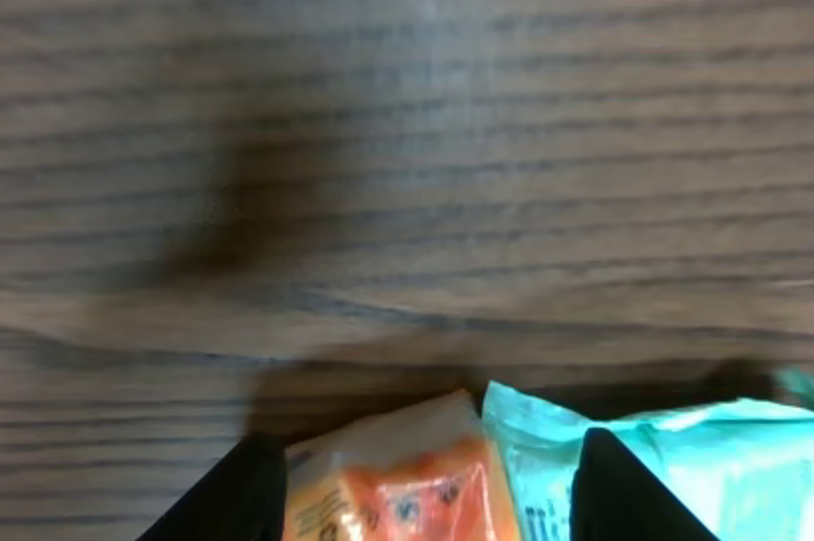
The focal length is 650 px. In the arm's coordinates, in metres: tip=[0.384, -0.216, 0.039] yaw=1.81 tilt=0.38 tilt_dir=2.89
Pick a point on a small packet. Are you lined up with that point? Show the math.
Small packet: pixel (403, 528)
Going straight down, the gripper lands at: (376, 368)
Offset right in the image ≈ 0.002 m
Offset up in the image ≈ -0.019 m
Image right, in the arm's axes = (cos(yaw), sin(yaw)) = (cos(1.81), sin(1.81)) = (-0.237, 0.972)
Image up, in the arm's axes = (-sin(yaw), cos(yaw)) = (-0.972, -0.237)
Move = offset right * image right + offset up * image up = 0.002 * (-0.237, 0.972) + (-0.019) * (-0.972, -0.237) = (0.018, 0.006) m
Target = tip + move = (0.384, -0.216) + (0.018, 0.006) = (0.402, -0.210) m
Distance to move = sqrt(0.018^2 + 0.006^2) = 0.019 m
Lined up (within 0.02 m)? 0.019 < 0.02, so yes
